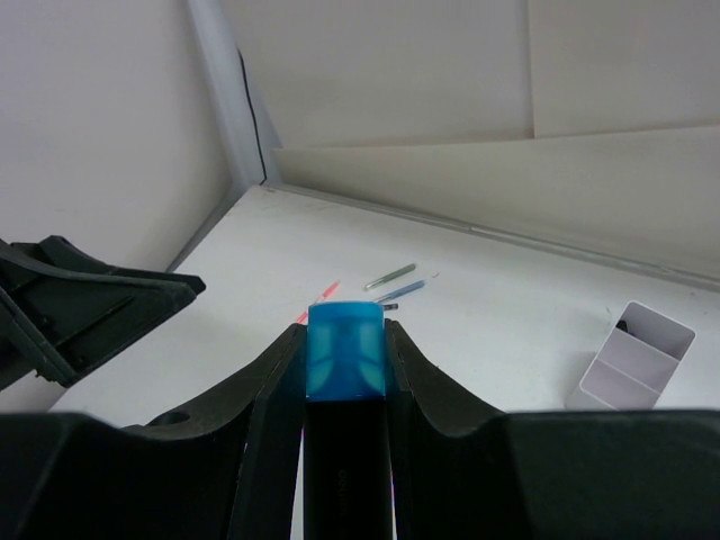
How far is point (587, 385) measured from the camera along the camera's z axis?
0.668 meters

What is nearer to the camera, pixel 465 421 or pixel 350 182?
pixel 465 421

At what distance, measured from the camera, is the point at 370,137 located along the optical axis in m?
0.964

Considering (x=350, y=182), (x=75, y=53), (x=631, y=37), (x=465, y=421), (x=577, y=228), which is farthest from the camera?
(x=350, y=182)

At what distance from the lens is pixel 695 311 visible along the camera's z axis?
81.8cm

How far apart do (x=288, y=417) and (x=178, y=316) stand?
2.650ft

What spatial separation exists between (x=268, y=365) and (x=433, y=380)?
0.038 meters

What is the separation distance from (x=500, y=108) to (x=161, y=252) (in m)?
0.756

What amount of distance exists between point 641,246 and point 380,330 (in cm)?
93.2

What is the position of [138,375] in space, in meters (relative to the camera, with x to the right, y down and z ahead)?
(-0.382, 0.175, 0.755)

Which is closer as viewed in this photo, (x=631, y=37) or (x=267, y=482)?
(x=267, y=482)

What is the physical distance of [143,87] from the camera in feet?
2.722

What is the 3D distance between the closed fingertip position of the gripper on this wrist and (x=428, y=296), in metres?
0.721

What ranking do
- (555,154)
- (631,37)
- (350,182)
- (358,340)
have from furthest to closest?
(350,182)
(555,154)
(631,37)
(358,340)

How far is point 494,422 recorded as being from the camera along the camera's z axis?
3.7 cm

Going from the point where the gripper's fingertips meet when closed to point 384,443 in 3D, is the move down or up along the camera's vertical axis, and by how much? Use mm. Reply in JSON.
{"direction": "down", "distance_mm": 31}

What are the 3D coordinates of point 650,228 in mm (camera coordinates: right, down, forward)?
(560, -86, 854)

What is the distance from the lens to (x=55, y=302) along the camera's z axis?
25.9 cm

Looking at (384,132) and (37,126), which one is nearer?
(37,126)

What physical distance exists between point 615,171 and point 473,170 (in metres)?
0.260

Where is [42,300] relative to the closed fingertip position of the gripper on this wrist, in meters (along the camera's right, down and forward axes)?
(-0.182, -0.003, 0.108)

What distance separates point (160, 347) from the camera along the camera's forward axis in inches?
31.25

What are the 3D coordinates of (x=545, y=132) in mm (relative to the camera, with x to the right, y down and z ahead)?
(329, -254, 796)

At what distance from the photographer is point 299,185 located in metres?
1.162

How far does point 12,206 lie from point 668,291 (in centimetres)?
113.0

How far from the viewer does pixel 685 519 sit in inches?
1.13

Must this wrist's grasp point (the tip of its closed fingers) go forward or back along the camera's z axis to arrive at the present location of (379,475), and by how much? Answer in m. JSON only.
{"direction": "back", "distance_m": 0.021}
